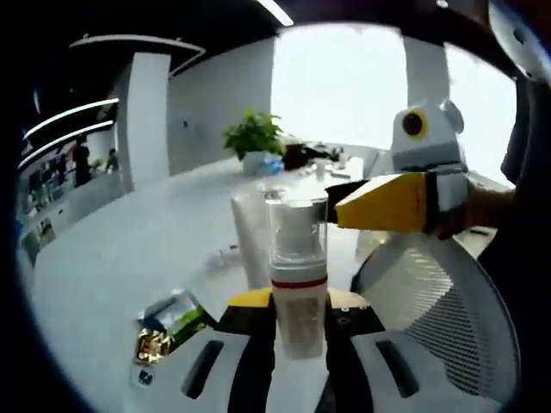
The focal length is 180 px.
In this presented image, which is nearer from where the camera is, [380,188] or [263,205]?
[380,188]

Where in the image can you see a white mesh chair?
(443, 301)

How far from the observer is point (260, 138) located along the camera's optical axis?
2.981ft

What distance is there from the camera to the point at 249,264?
0.667ft

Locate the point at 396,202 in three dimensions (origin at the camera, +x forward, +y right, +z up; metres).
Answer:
(0.069, 0.043, 0.004)

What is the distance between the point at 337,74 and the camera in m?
1.684

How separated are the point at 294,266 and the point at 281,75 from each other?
2.543m

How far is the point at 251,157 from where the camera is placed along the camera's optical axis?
3.062 ft

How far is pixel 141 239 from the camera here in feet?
1.223

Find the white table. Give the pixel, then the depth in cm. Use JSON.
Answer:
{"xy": [146, 249], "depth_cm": 33.9}

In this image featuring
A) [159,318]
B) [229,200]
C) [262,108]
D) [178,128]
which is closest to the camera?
[159,318]

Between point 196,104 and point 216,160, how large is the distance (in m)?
1.040

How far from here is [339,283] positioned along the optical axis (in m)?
0.297

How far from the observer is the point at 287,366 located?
0.162 metres

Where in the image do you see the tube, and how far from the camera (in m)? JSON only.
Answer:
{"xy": [248, 234], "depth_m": 0.183}

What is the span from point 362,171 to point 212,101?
2415 millimetres

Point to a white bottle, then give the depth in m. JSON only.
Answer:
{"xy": [299, 288], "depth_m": 0.084}

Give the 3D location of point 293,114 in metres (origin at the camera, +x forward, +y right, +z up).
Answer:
(2.072, -0.011, 1.216)

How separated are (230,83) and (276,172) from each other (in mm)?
2048

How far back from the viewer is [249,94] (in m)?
2.025

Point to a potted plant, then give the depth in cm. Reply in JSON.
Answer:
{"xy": [254, 136], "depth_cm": 89.9}

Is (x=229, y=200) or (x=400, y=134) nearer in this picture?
(x=400, y=134)
